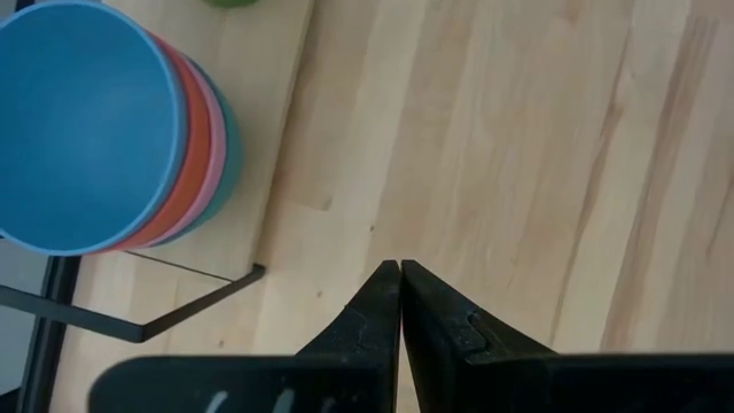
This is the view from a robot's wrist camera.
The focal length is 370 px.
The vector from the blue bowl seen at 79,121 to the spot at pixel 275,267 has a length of 20 cm.
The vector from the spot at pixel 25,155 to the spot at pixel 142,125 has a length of 7 cm.
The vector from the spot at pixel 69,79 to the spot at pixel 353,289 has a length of 28 cm.
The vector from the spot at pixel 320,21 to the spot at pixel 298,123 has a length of 10 cm.
